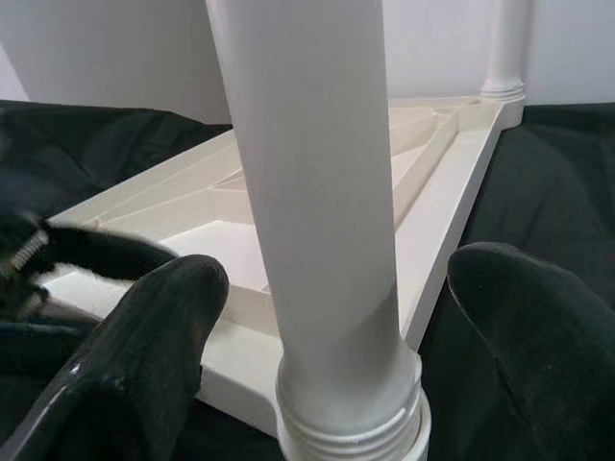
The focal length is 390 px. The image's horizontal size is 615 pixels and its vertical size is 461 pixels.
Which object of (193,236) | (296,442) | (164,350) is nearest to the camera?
(164,350)

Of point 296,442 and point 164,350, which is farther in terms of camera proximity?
point 296,442

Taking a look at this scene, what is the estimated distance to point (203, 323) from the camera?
0.268 ft

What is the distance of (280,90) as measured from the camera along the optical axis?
0.234ft

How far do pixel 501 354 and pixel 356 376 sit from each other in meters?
0.030

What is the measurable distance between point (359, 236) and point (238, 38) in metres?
0.045

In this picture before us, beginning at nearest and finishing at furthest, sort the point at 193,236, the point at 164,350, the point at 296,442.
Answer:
the point at 164,350 → the point at 296,442 → the point at 193,236

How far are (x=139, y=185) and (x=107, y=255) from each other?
22.1 centimetres

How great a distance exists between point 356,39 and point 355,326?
0.197 ft

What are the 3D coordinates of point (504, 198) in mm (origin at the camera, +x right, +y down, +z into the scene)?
(150, -20, 297)

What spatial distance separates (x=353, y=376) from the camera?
0.085 meters

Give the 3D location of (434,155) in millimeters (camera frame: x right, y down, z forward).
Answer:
(115, -64, 355)

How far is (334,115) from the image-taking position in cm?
7.3

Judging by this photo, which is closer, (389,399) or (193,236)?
(389,399)

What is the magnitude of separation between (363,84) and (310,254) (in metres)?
0.035

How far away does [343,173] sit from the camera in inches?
3.04

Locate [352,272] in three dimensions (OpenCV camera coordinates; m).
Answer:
(0.010, 0.010, 0.086)

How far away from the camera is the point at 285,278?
0.286ft

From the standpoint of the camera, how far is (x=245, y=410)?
0.147 m

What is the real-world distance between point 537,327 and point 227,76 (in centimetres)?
7.5

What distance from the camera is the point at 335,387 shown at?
0.086 meters

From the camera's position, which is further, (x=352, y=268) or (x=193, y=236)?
(x=193, y=236)

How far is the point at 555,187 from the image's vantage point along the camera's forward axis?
0.300 m
